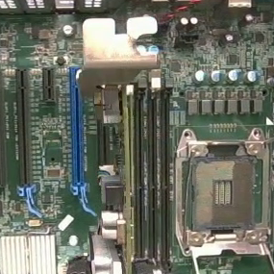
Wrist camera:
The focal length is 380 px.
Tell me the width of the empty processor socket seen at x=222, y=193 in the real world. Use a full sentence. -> From the image, the width of the empty processor socket seen at x=222, y=193 is estimated at 1.9 inches.
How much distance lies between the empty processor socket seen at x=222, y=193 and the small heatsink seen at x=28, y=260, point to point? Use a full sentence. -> As the crow flies, the empty processor socket seen at x=222, y=193 to the small heatsink seen at x=28, y=260 is 6.4 inches.
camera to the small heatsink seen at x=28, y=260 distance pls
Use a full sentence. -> Along the camera's viewing axis, the small heatsink seen at x=28, y=260 is 11.7 inches out.
